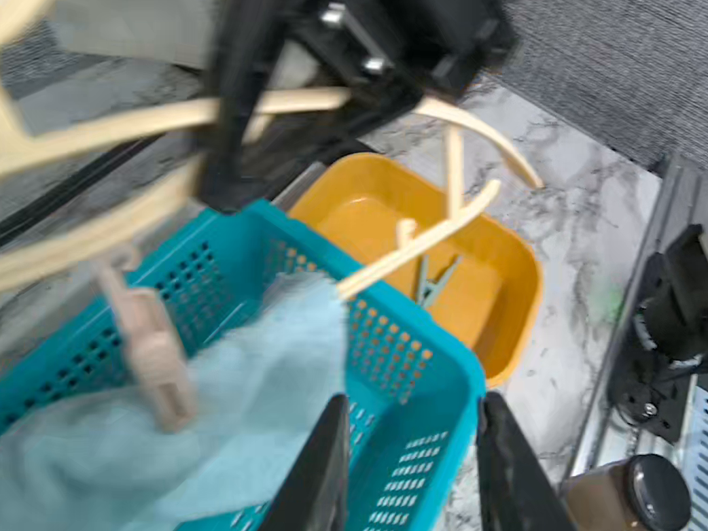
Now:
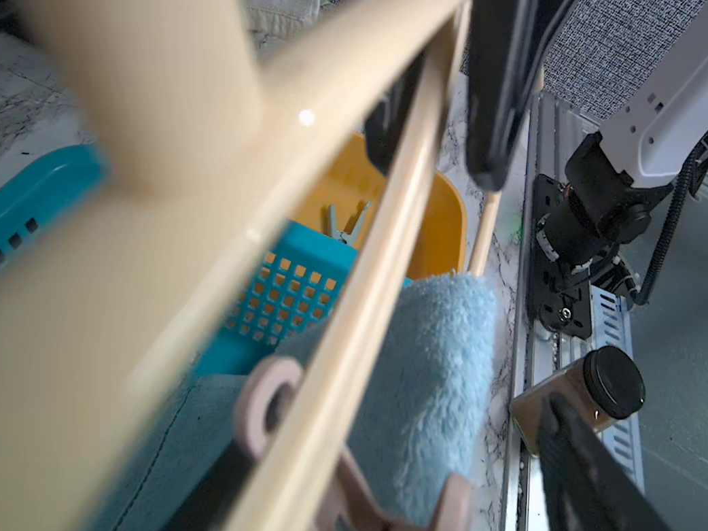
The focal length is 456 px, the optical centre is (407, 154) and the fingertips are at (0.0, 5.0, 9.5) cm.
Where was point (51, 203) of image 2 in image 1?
[219, 232]
